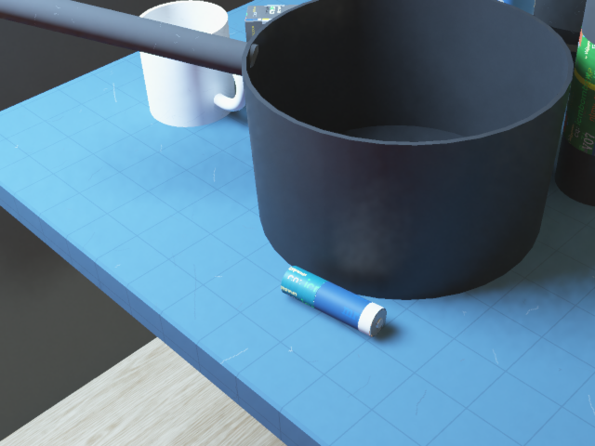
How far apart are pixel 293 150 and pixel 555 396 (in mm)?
195

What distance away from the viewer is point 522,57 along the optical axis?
1.876 ft

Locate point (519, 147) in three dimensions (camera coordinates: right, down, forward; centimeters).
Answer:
(12.1, -4.1, 46.5)

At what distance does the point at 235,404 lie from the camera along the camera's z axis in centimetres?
126.4

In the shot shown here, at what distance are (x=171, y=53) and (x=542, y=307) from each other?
0.279 metres

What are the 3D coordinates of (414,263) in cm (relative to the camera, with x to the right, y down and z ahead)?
(6.8, 2.4, 49.8)

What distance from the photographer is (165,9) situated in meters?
0.686

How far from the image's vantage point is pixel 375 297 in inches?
20.48

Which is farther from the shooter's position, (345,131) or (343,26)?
(345,131)

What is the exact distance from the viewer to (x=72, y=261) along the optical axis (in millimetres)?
593

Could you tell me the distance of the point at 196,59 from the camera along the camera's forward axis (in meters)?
0.542

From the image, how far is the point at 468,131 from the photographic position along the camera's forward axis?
64.2 cm

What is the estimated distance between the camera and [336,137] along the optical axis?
45.3 cm

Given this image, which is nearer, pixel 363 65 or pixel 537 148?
pixel 537 148

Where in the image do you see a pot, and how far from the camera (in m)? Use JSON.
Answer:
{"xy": [382, 92], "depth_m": 0.645}

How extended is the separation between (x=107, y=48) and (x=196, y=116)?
17.36 inches

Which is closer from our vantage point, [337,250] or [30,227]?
[337,250]

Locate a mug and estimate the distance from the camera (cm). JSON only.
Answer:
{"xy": [187, 84], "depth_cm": 65.7}

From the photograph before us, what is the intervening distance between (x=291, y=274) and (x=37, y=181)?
23.1 centimetres
